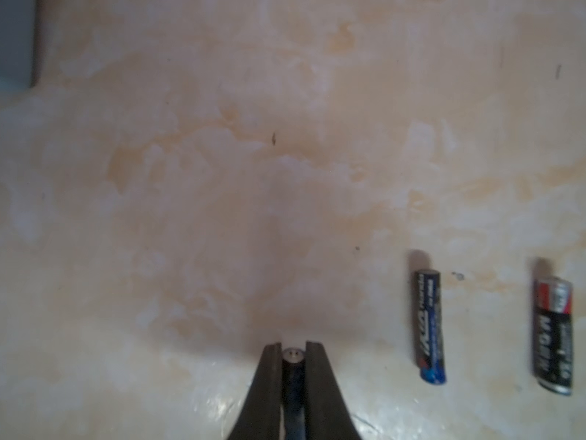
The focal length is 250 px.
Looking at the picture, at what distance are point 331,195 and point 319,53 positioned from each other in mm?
62

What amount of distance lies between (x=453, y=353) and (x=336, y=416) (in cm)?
7.9

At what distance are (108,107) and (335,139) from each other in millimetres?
108

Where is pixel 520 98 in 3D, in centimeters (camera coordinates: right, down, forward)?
(10.3, -5.2, 11.1)

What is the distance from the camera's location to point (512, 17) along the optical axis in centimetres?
11.2

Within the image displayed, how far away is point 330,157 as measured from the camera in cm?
11.3

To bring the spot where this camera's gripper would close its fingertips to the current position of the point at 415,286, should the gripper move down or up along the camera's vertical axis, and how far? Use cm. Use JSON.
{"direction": "up", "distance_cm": 2.1}

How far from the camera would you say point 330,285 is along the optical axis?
0.113 m

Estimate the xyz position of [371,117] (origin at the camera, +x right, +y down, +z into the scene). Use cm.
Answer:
(3.6, -4.4, 11.3)

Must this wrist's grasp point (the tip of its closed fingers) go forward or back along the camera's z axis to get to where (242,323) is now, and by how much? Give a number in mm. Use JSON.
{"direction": "forward", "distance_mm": 18}

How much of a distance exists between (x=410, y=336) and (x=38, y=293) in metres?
0.174

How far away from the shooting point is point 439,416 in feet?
0.363

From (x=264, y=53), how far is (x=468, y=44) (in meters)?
0.094

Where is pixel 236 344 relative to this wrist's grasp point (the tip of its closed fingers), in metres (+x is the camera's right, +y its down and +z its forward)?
(-0.025, 0.004, 0.018)

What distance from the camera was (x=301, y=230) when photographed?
0.113 m

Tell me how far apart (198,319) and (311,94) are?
0.363 ft

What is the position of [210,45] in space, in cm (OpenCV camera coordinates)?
(-3.9, -7.7, 11.5)

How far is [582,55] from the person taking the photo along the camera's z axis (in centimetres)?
11.1

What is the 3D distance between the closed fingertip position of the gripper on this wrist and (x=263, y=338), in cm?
2.2

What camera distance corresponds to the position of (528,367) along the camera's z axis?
0.359 feet

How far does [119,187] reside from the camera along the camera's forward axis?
116mm

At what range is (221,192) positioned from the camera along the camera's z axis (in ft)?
0.375
